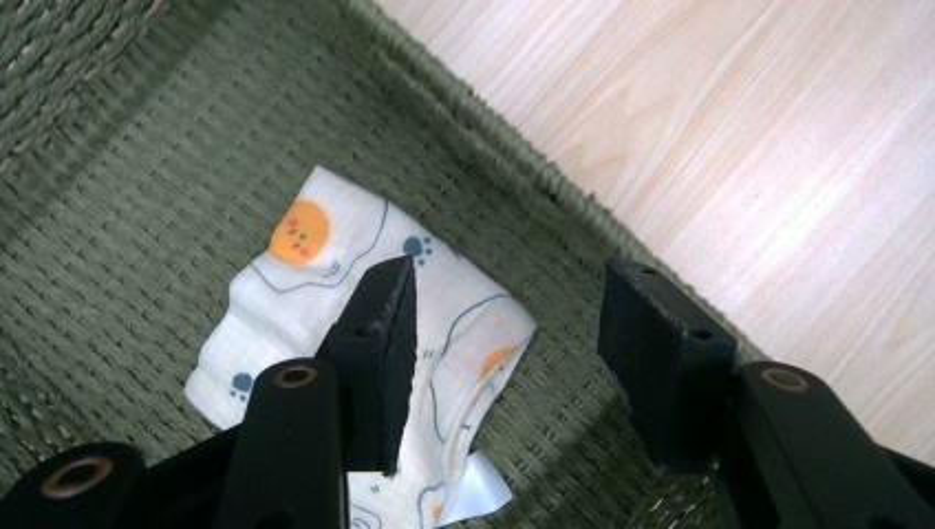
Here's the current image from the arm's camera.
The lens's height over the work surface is 10.1 inches.
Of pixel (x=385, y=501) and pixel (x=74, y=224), pixel (x=385, y=501) is higher.
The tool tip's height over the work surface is 5.6 inches.
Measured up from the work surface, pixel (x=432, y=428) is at 1.4 inches.
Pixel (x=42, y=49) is 1.3 inches above the work surface.
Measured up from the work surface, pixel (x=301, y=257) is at 0.8 inches.
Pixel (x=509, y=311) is 0.8 inches above the work surface.
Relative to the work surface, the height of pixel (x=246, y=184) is 0.0 inches.
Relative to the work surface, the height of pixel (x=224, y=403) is 0.7 inches.
